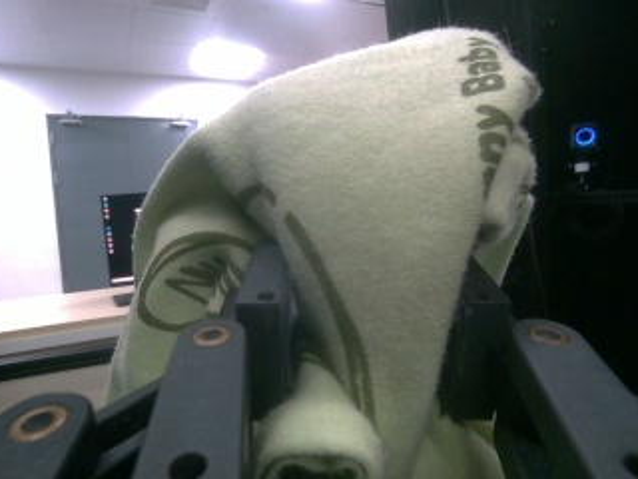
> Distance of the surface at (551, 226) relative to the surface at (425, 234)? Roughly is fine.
approximately 1.7 m
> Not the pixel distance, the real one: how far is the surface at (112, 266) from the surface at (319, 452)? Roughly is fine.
approximately 1.8 m
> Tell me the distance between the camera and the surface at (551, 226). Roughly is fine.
approximately 1.5 m
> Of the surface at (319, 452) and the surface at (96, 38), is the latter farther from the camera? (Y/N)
Y
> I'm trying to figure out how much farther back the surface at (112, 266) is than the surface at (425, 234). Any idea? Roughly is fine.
approximately 1.6 m
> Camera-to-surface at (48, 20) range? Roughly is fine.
approximately 3.6 m
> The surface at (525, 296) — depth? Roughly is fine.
approximately 1.5 m
